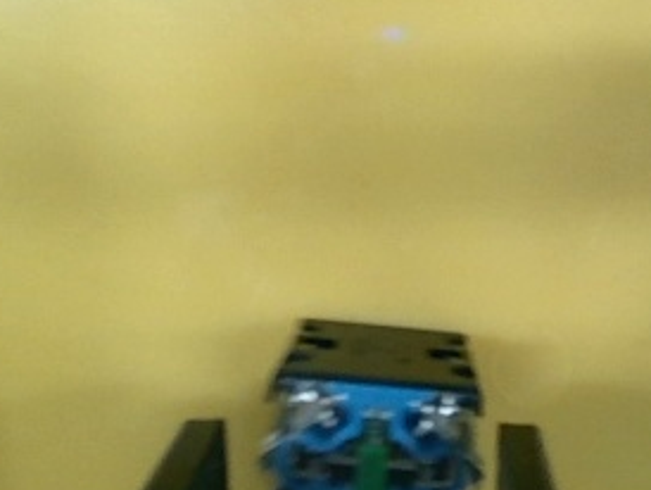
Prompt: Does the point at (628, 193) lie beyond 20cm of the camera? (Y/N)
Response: N

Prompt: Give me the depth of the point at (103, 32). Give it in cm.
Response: 17.3cm, roughly.

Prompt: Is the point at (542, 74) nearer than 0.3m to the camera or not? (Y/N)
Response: Y

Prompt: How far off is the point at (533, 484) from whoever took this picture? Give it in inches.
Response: Looks like 5.4in.

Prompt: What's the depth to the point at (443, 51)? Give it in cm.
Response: Approximately 16.8cm.

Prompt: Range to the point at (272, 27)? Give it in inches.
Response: It's roughly 6.7in from the lens.

